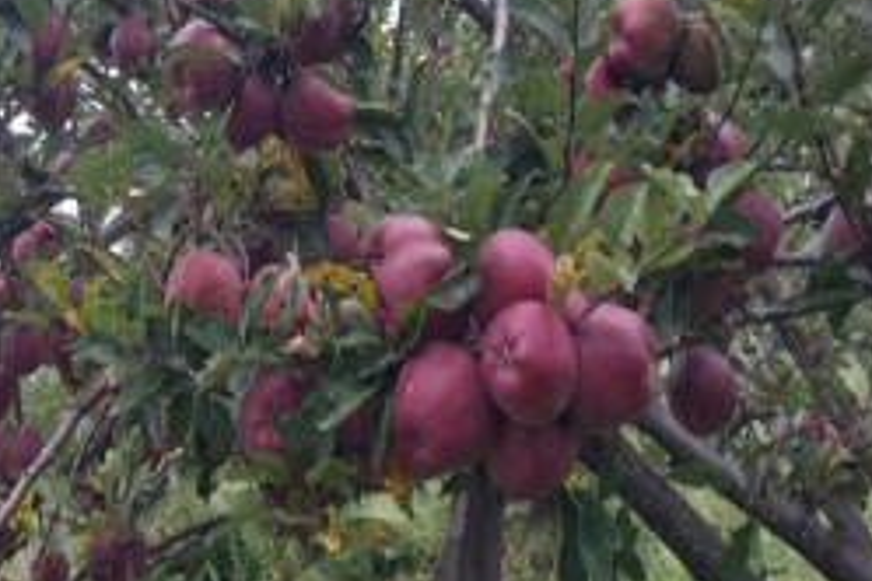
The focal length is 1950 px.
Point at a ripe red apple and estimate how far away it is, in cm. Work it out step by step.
Position in the image: (439, 411)
Opposite edges: (432, 477), (443, 341)
Span in pixels = sqrt((443 - 432)^2 + (477 - 341)^2) = 136 px
True span: about 7.8 cm
Depth = focal length * true span / span in pixels = 1950 * 7.8 / 136 = 111.8 cm
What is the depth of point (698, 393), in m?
1.252
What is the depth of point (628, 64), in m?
1.210
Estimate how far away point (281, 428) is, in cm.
115.5
